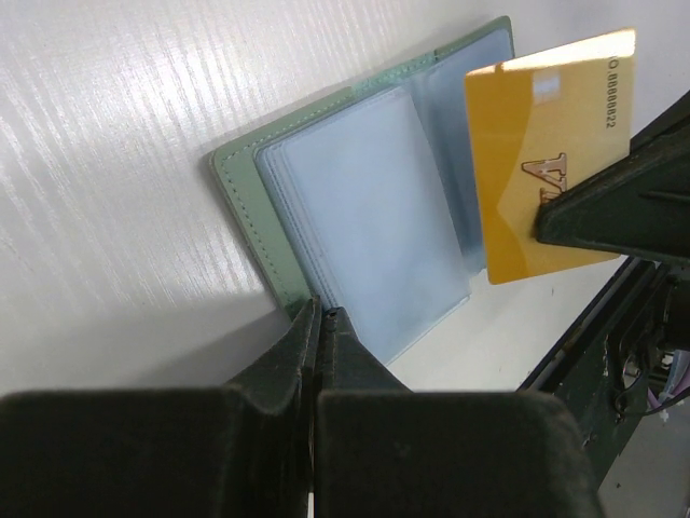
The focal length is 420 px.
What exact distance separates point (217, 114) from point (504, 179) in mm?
102

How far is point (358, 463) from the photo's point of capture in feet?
0.10

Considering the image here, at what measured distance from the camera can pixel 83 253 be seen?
4.29 inches

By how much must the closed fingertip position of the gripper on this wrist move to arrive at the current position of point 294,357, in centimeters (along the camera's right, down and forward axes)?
(-0.6, 0.2, -5.4)

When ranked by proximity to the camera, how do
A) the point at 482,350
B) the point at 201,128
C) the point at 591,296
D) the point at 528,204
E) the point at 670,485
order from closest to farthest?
the point at 201,128 → the point at 528,204 → the point at 482,350 → the point at 591,296 → the point at 670,485

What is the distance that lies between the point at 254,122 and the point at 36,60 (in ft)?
0.19

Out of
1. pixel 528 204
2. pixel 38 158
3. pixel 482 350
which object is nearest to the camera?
pixel 38 158

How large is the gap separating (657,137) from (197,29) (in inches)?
6.21

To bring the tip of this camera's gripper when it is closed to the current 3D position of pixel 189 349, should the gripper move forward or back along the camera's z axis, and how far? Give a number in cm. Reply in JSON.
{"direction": "back", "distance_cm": 2.1}

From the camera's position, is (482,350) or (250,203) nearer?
(250,203)

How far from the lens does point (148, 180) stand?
117 mm

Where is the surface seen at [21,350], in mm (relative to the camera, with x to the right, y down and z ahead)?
(-80, 21, 103)

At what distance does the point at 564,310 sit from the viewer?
0.28 metres

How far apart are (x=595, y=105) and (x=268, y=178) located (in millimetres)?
111

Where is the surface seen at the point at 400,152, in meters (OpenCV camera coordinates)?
(0.020, -0.042, 0.159)

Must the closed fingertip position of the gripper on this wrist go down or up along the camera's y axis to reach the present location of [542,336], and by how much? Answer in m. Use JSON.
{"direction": "down", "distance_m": 0.026}

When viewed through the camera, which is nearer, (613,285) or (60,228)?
(60,228)

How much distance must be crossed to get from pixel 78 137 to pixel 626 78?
16.4 centimetres

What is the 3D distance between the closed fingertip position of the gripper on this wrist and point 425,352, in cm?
6.6

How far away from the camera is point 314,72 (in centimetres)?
14.6

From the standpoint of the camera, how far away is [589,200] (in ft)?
0.49

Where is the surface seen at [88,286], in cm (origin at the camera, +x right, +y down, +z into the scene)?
(-6.8, 0.6, 11.0)

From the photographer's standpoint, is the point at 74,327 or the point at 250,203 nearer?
the point at 74,327

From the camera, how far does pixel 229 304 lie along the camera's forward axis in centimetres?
13.5

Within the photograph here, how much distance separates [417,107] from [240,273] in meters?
0.09

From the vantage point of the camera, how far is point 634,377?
34.9 cm

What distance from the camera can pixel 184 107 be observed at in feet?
0.40
